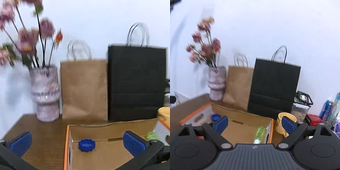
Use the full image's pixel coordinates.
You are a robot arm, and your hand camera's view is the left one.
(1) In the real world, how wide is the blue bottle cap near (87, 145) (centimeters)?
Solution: 5.4
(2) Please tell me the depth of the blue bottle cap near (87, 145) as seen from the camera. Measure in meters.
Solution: 0.425
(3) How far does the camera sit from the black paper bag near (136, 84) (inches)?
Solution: 21.9
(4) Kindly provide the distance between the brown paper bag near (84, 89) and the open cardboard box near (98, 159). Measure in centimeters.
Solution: 31.6
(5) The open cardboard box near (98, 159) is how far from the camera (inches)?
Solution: 15.4
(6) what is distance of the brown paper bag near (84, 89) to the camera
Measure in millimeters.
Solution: 622
